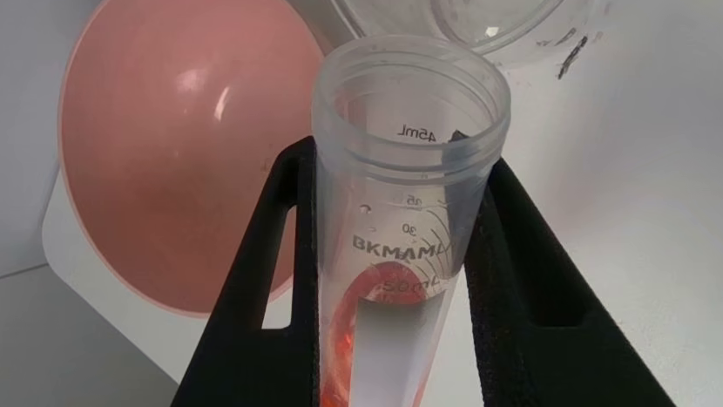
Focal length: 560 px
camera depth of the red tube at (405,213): 4.0 in.
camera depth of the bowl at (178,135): 11.7 in.
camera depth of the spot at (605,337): 3.0 in.
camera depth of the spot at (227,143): 11.9 in.
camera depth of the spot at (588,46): 9.4 in.
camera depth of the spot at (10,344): 16.5 in.
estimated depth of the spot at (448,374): 11.3 in.
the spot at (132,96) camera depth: 10.9 in.
